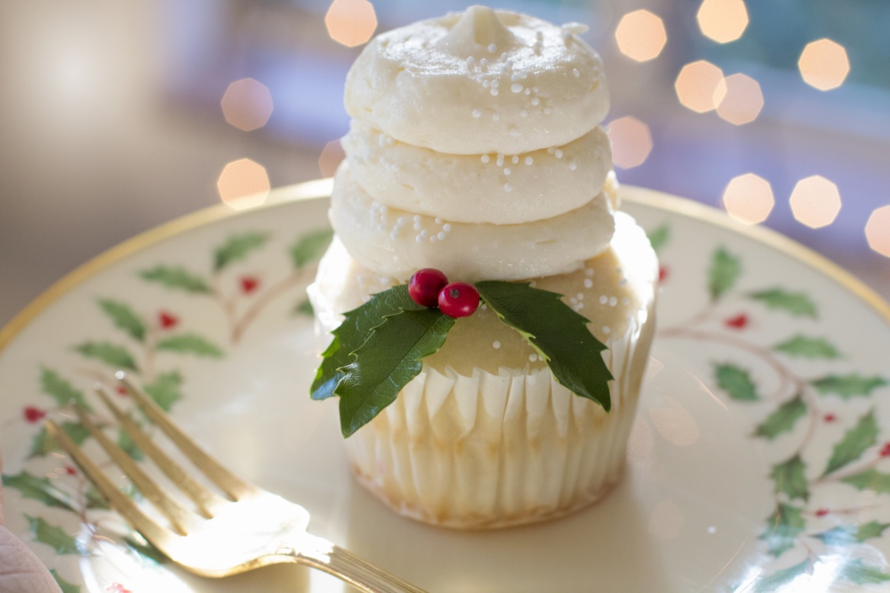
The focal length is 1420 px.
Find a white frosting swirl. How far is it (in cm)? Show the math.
Pixel: (480, 83)
Endpoints: (346, 81), (604, 85)
Size in the image = √((604 - 346)² + (85 - 81)²) = 258 px
Real size ≈ 4.9 cm
Depth = focal length × real size / size in the image = 1420 × 4.9 / 258 = 27.0 cm
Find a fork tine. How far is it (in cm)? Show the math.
Pixel: (188, 444)
Endpoints: (115, 375), (243, 496)
Size in the image = √((243 - 115)² + (496 - 375)²) = 176 px
Real size ≈ 3.7 cm
Depth = focal length × real size / size in the image = 1420 × 3.7 / 176 = 29.9 cm
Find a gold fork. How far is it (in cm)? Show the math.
Pixel: (215, 514)
Endpoints: (49, 421), (420, 592)
Size in the image = √((420 - 49)² + (592 - 421)²) = 409 px
Real size ≈ 8.0 cm
Depth = focal length × real size / size in the image = 1420 × 8.0 / 409 = 27.8 cm
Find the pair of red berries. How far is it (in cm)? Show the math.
Pixel: (442, 293)
Endpoints: (409, 281), (478, 306)
Size in the image = √((478 - 409)² + (306 - 281)²) = 73 px
Real size ≈ 1.4 cm
Depth = focal length × real size / size in the image = 1420 × 1.4 / 73 = 27.2 cm
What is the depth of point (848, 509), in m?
0.282
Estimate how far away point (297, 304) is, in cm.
35.1
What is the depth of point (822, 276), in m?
0.342
